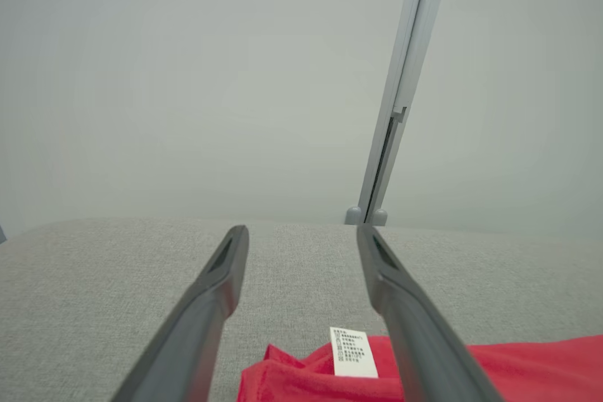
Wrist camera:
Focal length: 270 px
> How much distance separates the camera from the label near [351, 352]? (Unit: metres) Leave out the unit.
0.170
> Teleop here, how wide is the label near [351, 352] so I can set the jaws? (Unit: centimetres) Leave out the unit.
2.5
